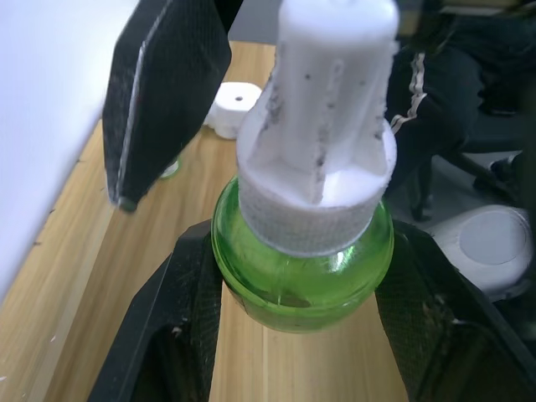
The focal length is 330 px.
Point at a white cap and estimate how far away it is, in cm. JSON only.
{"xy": [316, 146], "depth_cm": 5.1}
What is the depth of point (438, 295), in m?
0.061
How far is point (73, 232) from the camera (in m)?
0.280
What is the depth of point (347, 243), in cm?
6.1
